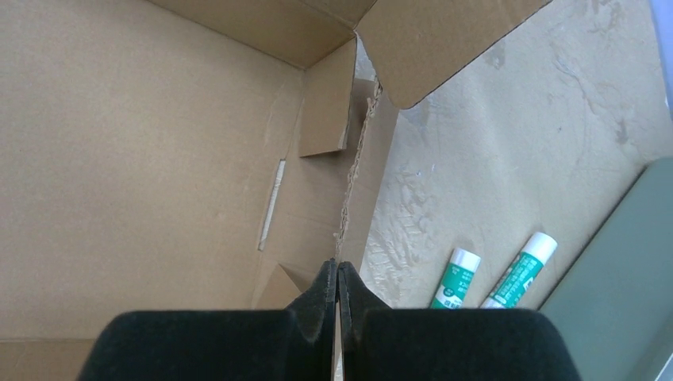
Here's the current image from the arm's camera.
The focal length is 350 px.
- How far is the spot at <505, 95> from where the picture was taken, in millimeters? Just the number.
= 272
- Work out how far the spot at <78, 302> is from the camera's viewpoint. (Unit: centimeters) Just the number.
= 18.3
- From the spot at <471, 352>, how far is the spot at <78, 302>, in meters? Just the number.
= 0.220
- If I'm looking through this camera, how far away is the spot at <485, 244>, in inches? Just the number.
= 10.9
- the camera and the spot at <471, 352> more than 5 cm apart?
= Nope
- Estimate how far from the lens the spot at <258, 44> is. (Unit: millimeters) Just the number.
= 200
